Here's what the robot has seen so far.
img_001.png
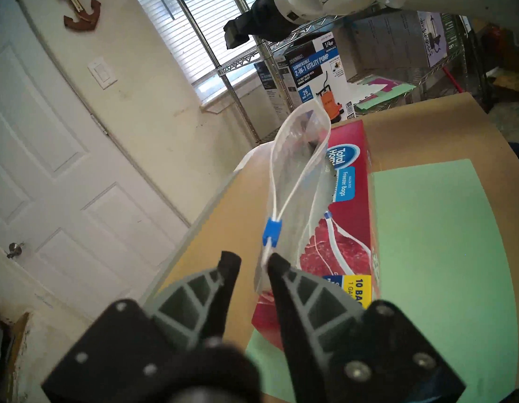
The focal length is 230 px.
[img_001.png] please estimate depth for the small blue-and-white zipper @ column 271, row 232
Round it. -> approximately 14 cm
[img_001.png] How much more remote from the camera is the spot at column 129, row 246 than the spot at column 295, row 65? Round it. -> approximately 47 cm
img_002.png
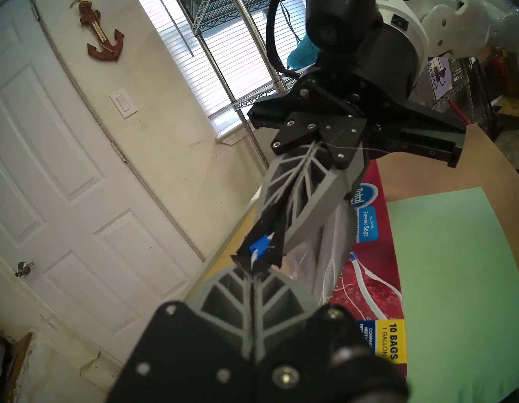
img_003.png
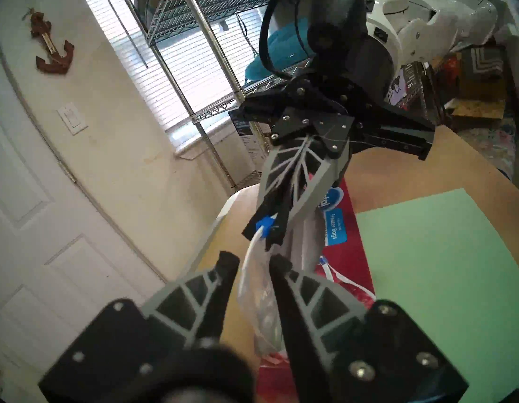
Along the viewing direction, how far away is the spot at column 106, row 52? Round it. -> approximately 79 cm
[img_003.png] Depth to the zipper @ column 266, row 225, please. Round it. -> approximately 13 cm
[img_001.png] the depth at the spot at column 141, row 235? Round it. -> approximately 115 cm
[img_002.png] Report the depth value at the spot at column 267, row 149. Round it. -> approximately 120 cm
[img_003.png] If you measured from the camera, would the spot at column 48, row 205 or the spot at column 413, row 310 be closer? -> the spot at column 413, row 310
